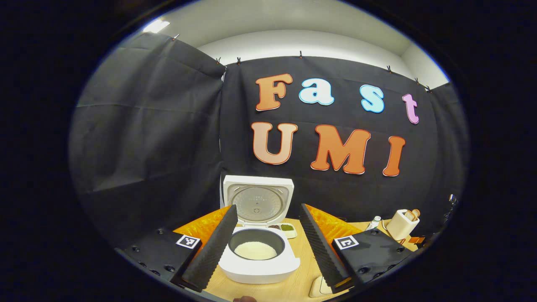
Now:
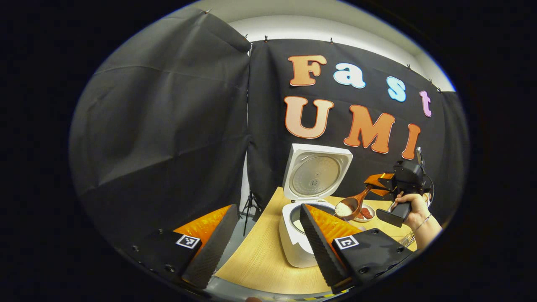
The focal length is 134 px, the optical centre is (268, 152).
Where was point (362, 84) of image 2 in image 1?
[330, 100]
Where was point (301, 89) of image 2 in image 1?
[267, 114]
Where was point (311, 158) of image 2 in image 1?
[243, 189]
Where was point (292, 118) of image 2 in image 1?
[258, 144]
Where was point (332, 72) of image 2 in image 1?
[298, 91]
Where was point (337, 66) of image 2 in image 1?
[303, 83]
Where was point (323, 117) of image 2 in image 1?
[288, 142]
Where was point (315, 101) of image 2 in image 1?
[279, 126]
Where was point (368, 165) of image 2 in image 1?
[342, 187]
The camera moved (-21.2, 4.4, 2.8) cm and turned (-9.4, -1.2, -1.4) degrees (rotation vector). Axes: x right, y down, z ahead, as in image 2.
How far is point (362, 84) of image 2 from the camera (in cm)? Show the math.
Same point in image 1: (330, 100)
Lens distortion: too large to triangulate
Estimated depth ≈ 63.8 cm
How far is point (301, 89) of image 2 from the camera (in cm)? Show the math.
Same point in image 1: (267, 114)
Lens distortion: too large to triangulate
Estimated depth ≈ 81.4 cm
